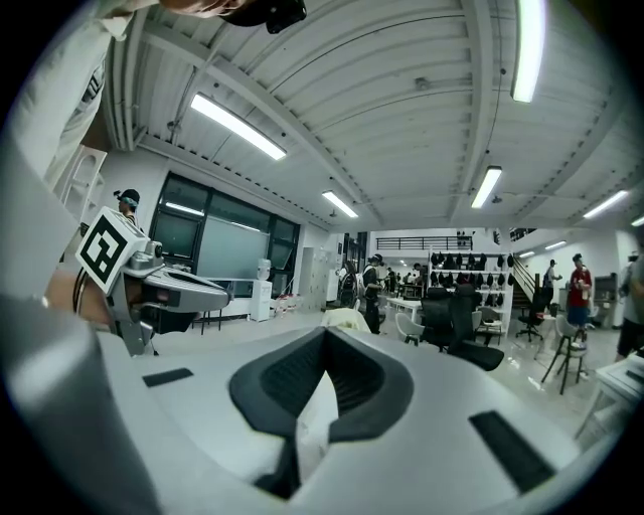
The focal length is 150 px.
### What's the 3D distance the spot at pixel (x=342, y=180) to the spot at pixel (x=280, y=213) in feet? No need to be exact.
Approximately 7 feet.

### Camera-to-spot at pixel (x=314, y=284) range in feet? No need to be exact.
Approximately 13 feet.

### which of the spot at pixel (x=280, y=213) and the spot at pixel (x=342, y=180) does the camera see from farther away
The spot at pixel (x=280, y=213).

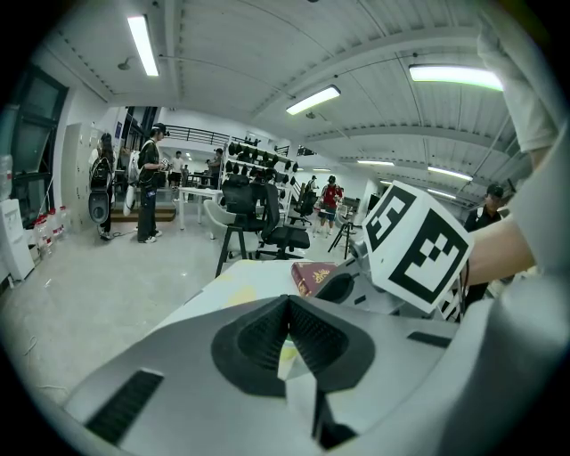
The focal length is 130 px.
### What's the 3D distance the spot at pixel (x=207, y=253) to the spot at pixel (x=350, y=147) in feet? No need to be exact.
Approximately 15 feet.

### Camera-to-spot at pixel (x=249, y=148) range in feet? No need to be exact.
Approximately 9 feet.

### which of the spot at pixel (x=358, y=271) and the spot at pixel (x=195, y=203) does the camera see from farther away
The spot at pixel (x=195, y=203).

